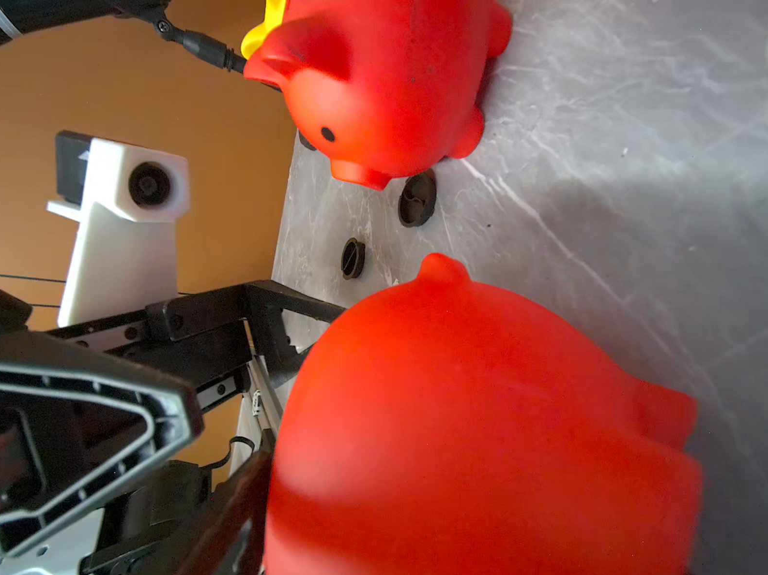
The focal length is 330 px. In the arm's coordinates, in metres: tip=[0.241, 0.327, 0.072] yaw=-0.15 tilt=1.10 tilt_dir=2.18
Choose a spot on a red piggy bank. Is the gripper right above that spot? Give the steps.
Red piggy bank: at (376, 67)
Spot straight below the gripper: (544, 441)
Gap right in the image ≈ -0.014 m
Gap up in the image ≈ 0.139 m
Image right, in the arm's axes = (cos(yaw), sin(yaw)) = (cos(-0.15), sin(-0.15)) = (0.989, -0.149)
Image up, in the arm's axes = (-sin(yaw), cos(yaw)) = (0.149, 0.989)
Move = gap right · image right + gap up · image up = -0.014 · (0.989, -0.149) + 0.139 · (0.149, 0.989) = (0.007, 0.140) m
Target = tip + move = (0.241, 0.327) + (0.007, 0.140) = (0.248, 0.467) m
Distance to move = √(0.007² + 0.140²) = 0.140 m
Lined up (within 0.02 m)? 0.140 ≥ 0.02, so no
